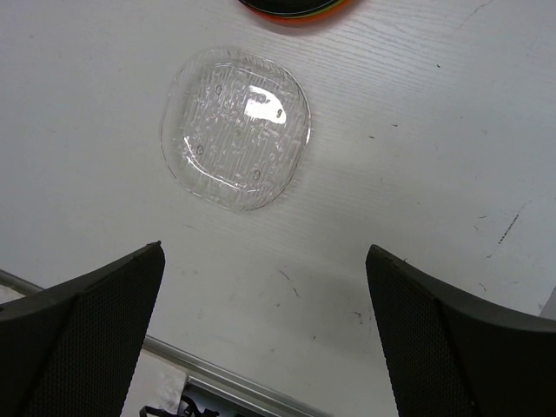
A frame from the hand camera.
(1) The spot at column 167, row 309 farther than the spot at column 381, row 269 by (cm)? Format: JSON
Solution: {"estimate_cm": 27.5}
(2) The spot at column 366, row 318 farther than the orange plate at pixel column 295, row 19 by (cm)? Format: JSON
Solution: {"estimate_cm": 5.1}
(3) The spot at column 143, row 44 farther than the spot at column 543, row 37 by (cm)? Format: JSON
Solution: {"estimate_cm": 8.3}
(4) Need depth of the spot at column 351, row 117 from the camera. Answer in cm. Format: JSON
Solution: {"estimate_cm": 30.5}
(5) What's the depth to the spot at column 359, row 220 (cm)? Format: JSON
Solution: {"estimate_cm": 32.3}
